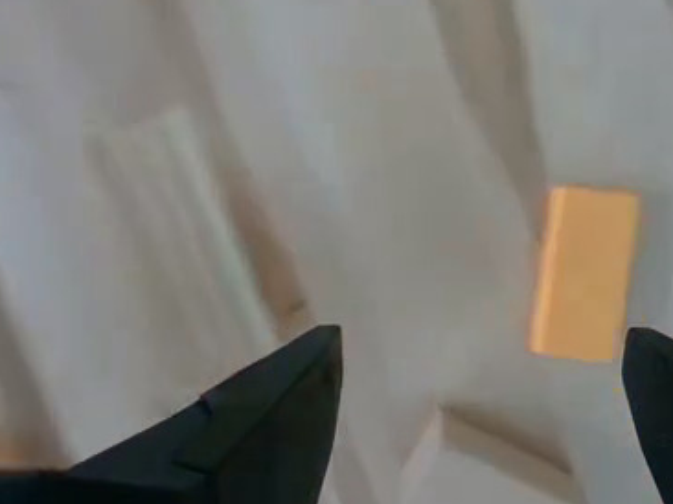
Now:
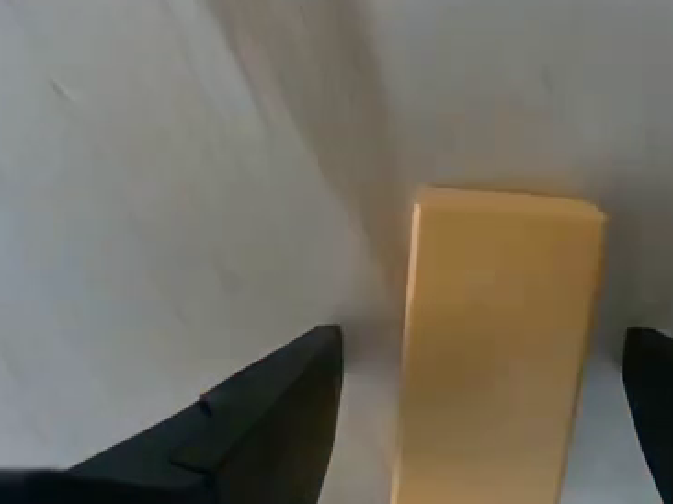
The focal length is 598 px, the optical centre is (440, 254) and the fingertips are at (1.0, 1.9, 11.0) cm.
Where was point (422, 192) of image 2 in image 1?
[557, 185]
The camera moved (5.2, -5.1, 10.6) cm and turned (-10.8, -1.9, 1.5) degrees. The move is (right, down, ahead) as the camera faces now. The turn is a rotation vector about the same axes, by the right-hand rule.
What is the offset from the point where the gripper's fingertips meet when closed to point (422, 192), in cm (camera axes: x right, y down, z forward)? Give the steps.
Match in image 1: (557, 185)
Lens distortion: small
Corrected for the turn = (557, 185) rotated by (10.8, 1.9, -1.5) degrees = (580, 62)
Parallax in x = 580 − 422 = 158 px
Pixels from centre = 580 − 440 = 140 px
Depth = (focal length × move right − pixels from centre × move ahead) / parallax = (598 × 5.2 − 140 × 10.6) / 158 = (3109.6 − 1484) / 158 = 1625.6 / 158 = 10.3 cm
Right of the camera = (x − centre x) × depth / focal length = (422 − 440) × 10.3 / 598 = -0.3 cm
Down from the camera = (y − centre y) × depth / focal length = (192 − 254) × 10.3 / 598 = -1.1 cm
Offset = (right, down, depth) − fingertips = (-0.3, -1.1, 10.3) − (1.0, 1.9, 11.0) = (-1.3, -3.0, -0.7) cm
Between the fingers? no
